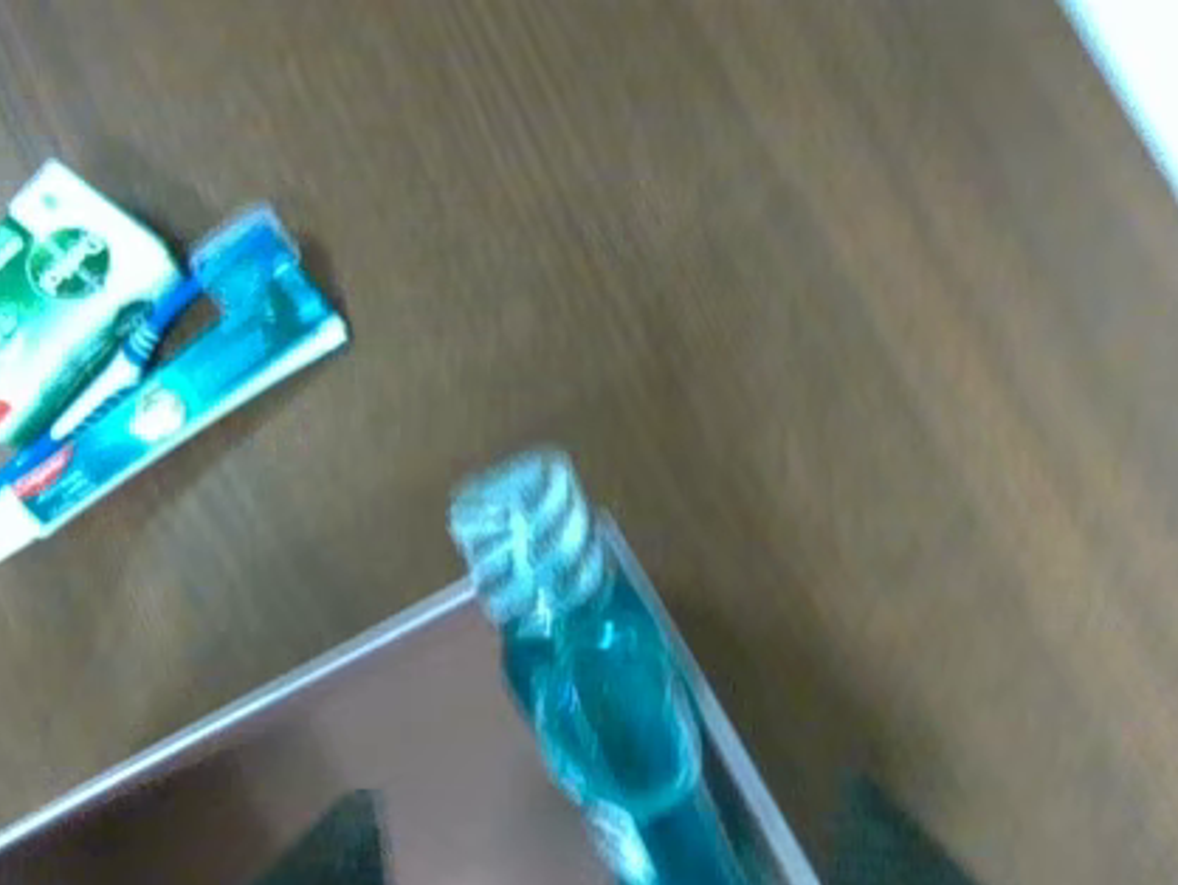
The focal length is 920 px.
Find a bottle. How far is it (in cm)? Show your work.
Pixel: (590, 660)
Edge pixels: (557, 781), (694, 715)
Apparent size = √((694 - 557)² + (781 - 715)²) = 152 px
Real size ≈ 3.7 cm
Depth = focal length · real size / apparent size = 920 · 3.7 / 152 = 22.4 cm
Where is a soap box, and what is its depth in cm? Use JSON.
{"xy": [7, 336], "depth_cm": 30.5}
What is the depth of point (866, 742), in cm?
32.7
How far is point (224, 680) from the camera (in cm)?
31.8
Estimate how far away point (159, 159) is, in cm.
35.2
